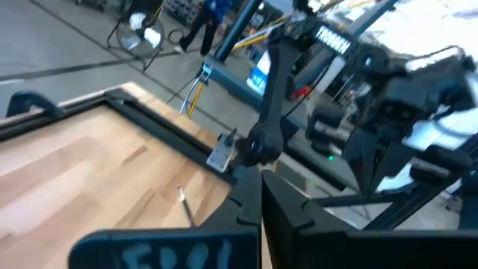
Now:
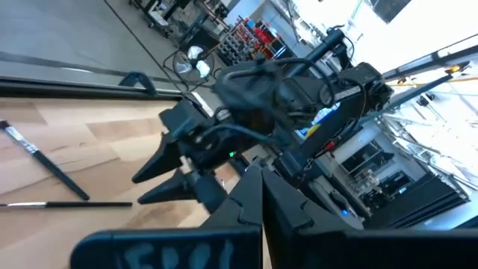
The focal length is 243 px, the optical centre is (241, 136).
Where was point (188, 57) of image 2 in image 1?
[132, 28]
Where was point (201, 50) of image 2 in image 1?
[143, 16]
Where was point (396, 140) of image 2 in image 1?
hidden
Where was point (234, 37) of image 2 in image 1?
out of view
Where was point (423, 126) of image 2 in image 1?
[395, 32]
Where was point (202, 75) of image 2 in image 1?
[154, 45]
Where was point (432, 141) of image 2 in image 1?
[407, 45]
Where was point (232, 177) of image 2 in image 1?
[194, 174]
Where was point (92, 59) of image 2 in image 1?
[19, 64]
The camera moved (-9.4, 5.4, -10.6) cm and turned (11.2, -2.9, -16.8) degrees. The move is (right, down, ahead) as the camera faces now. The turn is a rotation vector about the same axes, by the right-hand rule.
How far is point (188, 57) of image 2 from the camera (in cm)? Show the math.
In image 1: (132, 28)
Lens distortion: small
With the camera's turn undone = (132, 28) rotated by (-11.2, 2.9, 16.8) degrees = (179, 60)
Disparity in x = 179 - 188 = -9 px, too small to triangulate
Estimated depth ≈ 317.3 cm
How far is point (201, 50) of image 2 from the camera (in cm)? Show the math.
In image 1: (143, 16)
Lens distortion: small
With the camera's turn undone = (143, 16) rotated by (-11.2, 2.9, 16.8) degrees = (192, 53)
Disparity in x = 192 - 201 = -9 px, too small to triangulate
Estimated depth ≈ 322.8 cm
